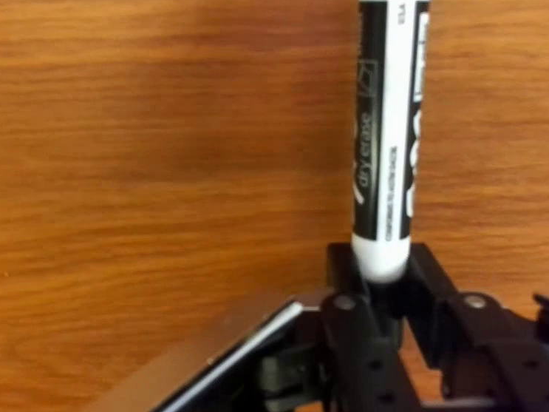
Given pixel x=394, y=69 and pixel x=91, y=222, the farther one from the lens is pixel x=91, y=222.
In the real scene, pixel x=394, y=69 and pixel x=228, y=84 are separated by sixty-three millimetres, point to point.
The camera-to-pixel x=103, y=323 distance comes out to two hundred twelve millimetres.
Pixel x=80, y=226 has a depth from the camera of one hundred ninety-seven millimetres.
